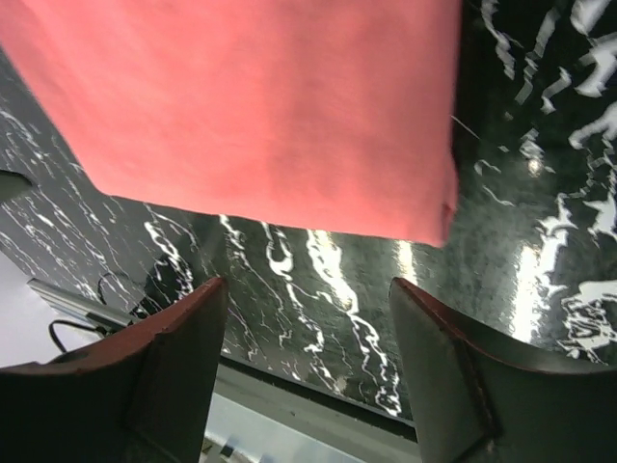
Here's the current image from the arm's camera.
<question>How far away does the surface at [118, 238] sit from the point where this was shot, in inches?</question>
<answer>14.7 inches</answer>
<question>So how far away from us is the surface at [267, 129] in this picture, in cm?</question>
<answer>16.0 centimetres</answer>
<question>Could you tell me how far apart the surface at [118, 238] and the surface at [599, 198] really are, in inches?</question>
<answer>15.0 inches</answer>
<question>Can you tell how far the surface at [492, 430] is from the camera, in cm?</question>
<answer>6.7 centimetres</answer>
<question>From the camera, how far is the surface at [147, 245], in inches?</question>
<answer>13.8 inches</answer>
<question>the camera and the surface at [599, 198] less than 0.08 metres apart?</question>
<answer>No</answer>
